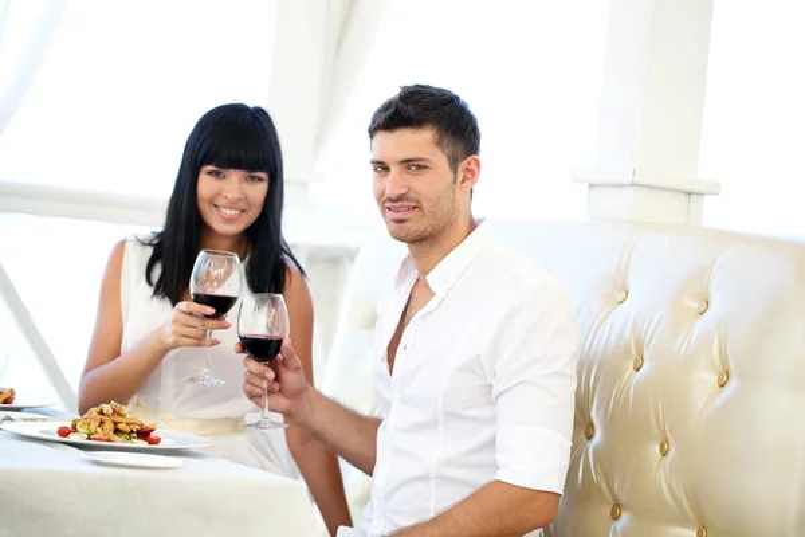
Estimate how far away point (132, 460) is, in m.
2.949
